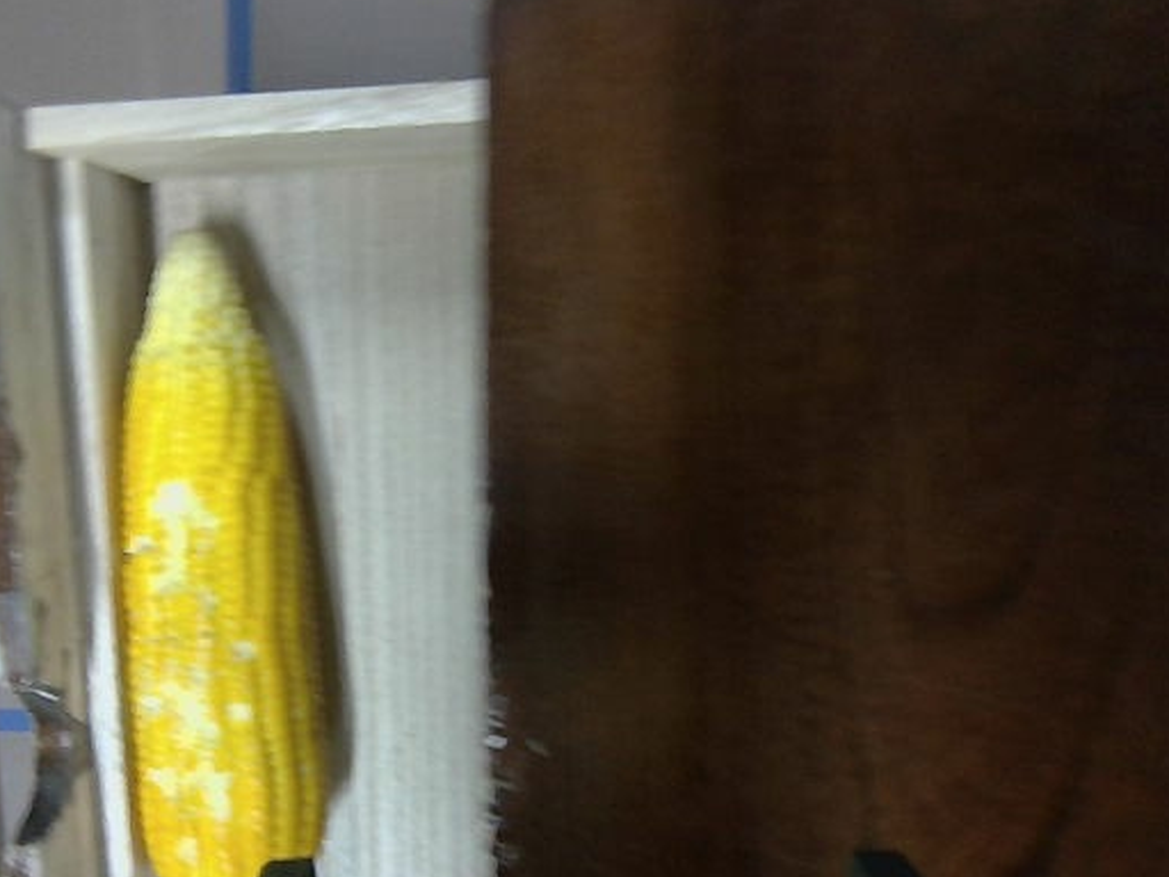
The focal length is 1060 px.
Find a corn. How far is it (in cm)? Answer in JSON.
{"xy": [222, 665], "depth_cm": 27.4}
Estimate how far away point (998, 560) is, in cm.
23.1
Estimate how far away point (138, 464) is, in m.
0.28
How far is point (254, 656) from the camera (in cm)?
27.6
